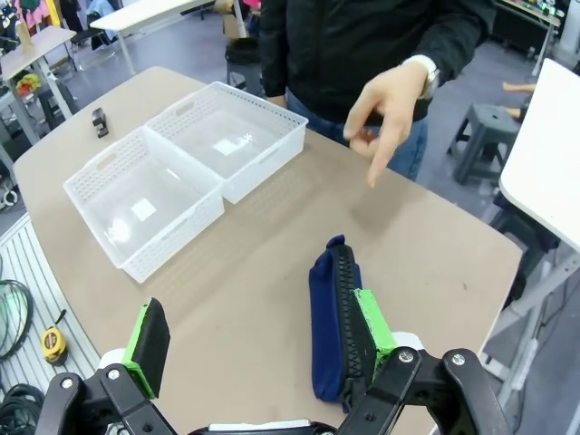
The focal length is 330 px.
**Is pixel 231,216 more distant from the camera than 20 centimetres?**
Yes

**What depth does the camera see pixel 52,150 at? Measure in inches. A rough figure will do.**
29 inches

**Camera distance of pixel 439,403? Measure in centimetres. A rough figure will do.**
9 centimetres

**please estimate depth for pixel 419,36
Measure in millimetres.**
512 millimetres

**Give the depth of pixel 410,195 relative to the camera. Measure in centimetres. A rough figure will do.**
58 centimetres

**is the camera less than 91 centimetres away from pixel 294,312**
Yes

